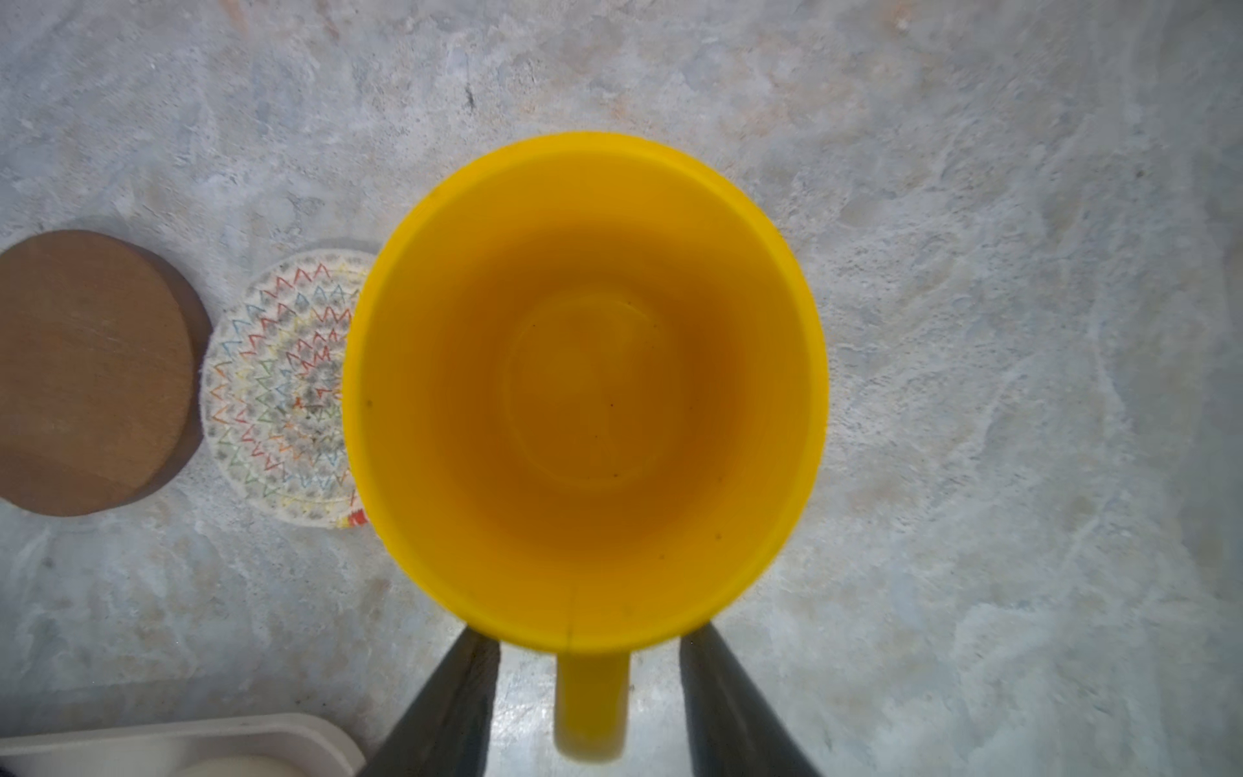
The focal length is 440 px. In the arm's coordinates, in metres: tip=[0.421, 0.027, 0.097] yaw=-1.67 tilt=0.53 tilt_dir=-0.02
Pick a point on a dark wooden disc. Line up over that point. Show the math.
Dark wooden disc: pixel (105, 327)
Spot straight below the gripper: (582, 637)
Error right in the image ≈ -0.196 m
Error up in the image ≈ 0.079 m
Image right, in the arm's axes = (cos(yaw), sin(yaw)) = (cos(-1.67), sin(-1.67)) = (-0.099, -0.995)
Image up, in the arm's axes = (-sin(yaw), cos(yaw)) = (0.995, -0.099)
Move = error right · image right + error up · image up = -0.196 · (-0.099, -0.995) + 0.079 · (0.995, -0.099) = (0.098, 0.187) m
New position = tip + move = (0.421, 0.027) + (0.098, 0.187) = (0.519, 0.214) m
Distance to move = √(0.098² + 0.187²) = 0.211 m
Lined up before moving (within 0.02 m)? 0.211 ≥ 0.02, so no
